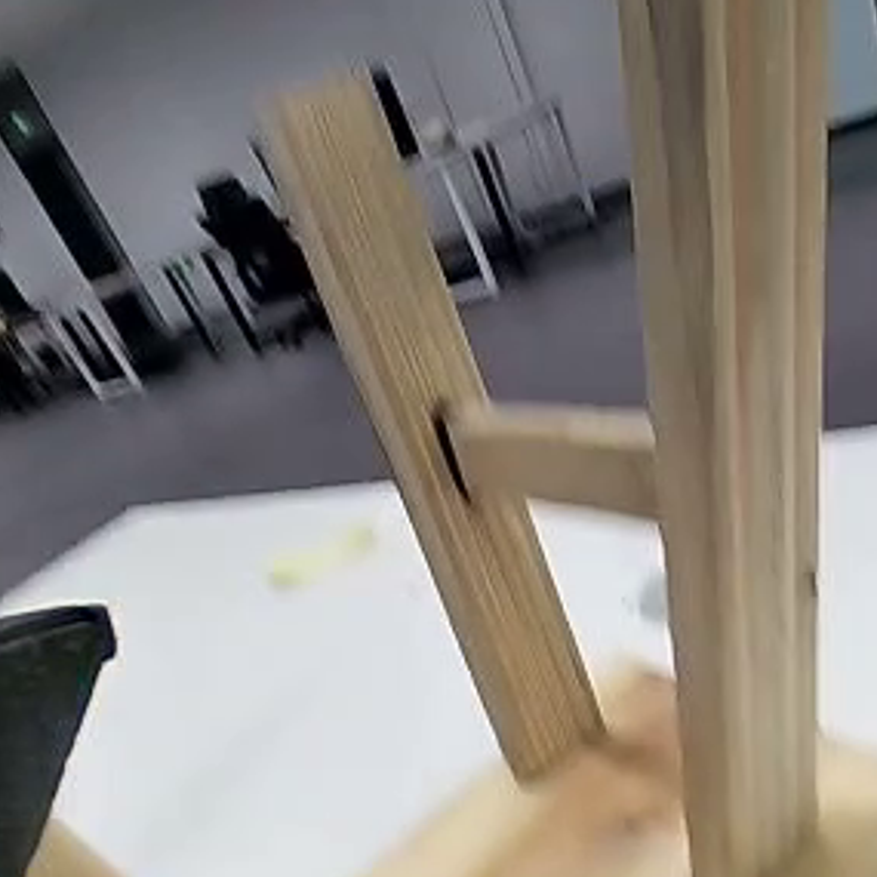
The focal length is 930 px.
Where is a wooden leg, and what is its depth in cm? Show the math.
Position in the image: (749, 490)
Endpoints: (647, 344), (820, 344)
Apparent span = 820 - 647 = 173 px
True span ≈ 3.4 cm
Depth = focal length · true span / apparent span = 930 · 3.4 / 173 = 18.3 cm
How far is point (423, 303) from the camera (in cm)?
25.9
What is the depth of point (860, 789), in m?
0.26
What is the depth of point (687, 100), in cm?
15.2
